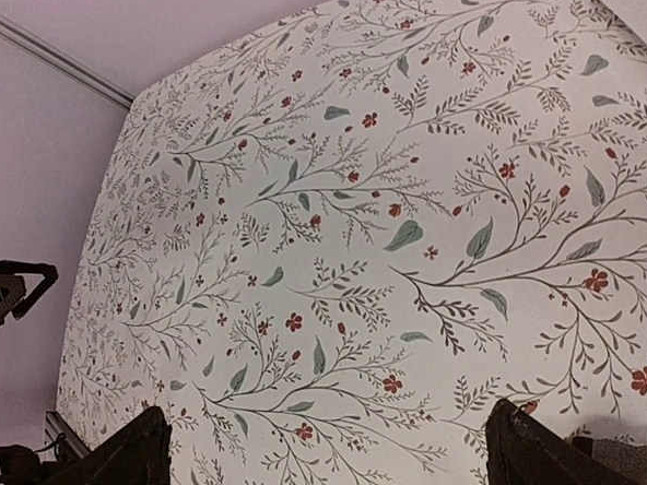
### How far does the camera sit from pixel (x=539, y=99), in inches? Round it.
10

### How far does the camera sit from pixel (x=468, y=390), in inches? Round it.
9

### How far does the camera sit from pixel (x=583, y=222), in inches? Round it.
8

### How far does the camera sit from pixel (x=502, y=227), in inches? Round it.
10

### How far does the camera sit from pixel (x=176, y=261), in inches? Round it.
17

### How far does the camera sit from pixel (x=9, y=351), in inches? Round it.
21

